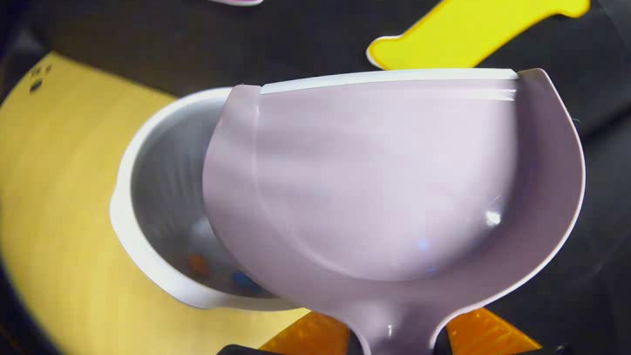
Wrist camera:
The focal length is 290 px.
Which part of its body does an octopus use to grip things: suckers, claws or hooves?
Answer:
Suckers
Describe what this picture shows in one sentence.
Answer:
A pale mauve-grey dustpan is held up close to the camera, partly covering a white-rimmed container, with yellow objects lying on a dark surface around it.
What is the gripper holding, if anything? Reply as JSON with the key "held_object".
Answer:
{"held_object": "dustpan"}
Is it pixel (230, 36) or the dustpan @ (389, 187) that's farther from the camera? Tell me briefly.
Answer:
It's pixel (230, 36).
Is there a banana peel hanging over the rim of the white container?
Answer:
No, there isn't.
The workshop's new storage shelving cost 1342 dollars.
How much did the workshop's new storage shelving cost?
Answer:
The new storage shelving cost 1342 dollars.
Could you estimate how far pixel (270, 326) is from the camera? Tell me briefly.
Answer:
It's about 15.2 inches away.
